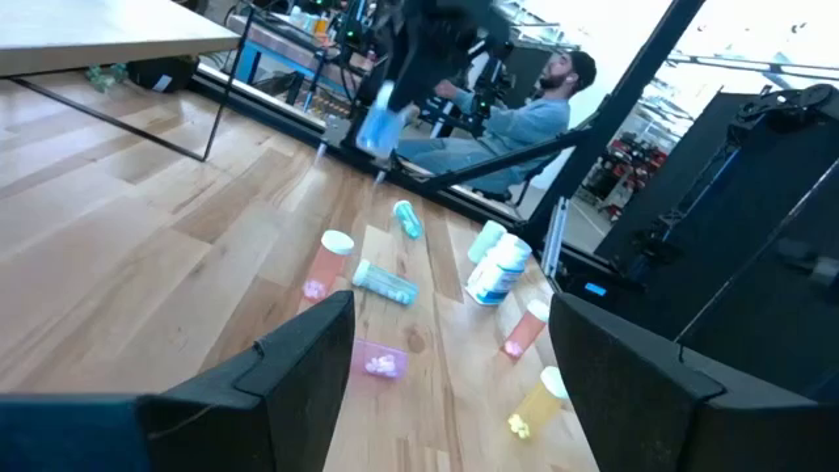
> what's the forward distance to the white cap @ (336, 241) from the fingertips along the gripper's pointing direction
Use centimeters. Return JSON.
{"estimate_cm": 23.2}
> Where is the white cap @ (336, 241) left-right relative to the gripper fingers, and how far, in centimeters? Return JSON. Use signs: + is right.
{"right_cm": -8.2}
